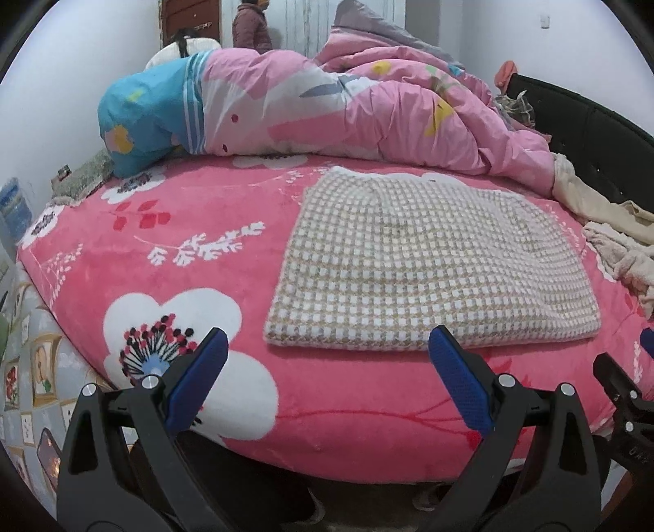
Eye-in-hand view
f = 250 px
- farther object (point (422,59) | point (147,286)): Point (422,59).
- point (298,232) depth from viewpoint: 11.2in.
- Euclidean point (288,207)–point (298,232): 4.8in.
